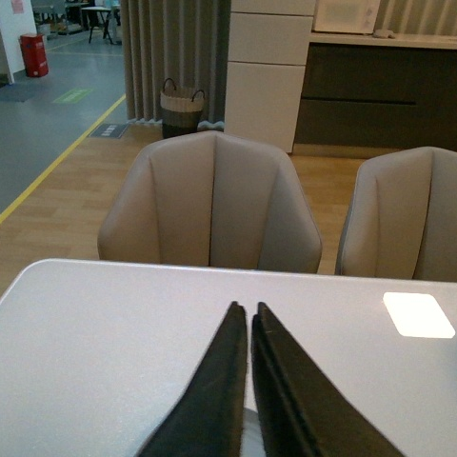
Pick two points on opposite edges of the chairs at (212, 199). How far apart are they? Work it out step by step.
True span ≈ 40.2 cm
Edges: (118, 193), (308, 206)
Span in the image = √((308 - 118)² + (206 - 193)²) = 190 px
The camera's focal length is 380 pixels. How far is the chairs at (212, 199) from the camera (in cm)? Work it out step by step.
Distance = focal length · true span / span in the image = 380 · 40.2 / 190 = 80.4 cm
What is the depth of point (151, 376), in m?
0.52
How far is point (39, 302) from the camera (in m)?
0.64
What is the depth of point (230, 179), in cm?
84.3
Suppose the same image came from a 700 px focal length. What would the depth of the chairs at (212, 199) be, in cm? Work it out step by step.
Distance = focal length · true span / span in the image = 700 · 40.2 / 190 = 148.1 cm
